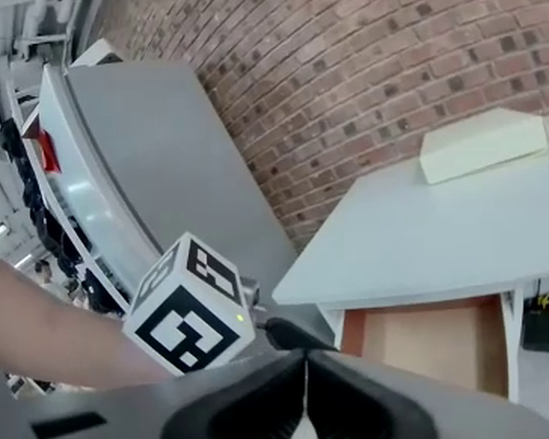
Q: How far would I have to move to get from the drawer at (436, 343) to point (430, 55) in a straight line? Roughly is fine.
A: 74 centimetres
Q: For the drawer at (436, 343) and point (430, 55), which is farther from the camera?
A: Point (430, 55)
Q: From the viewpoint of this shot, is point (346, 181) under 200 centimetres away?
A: Yes
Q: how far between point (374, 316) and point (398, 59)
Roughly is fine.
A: 71 centimetres
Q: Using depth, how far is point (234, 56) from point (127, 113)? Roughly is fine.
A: 46 centimetres
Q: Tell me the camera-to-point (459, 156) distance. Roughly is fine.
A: 32 centimetres
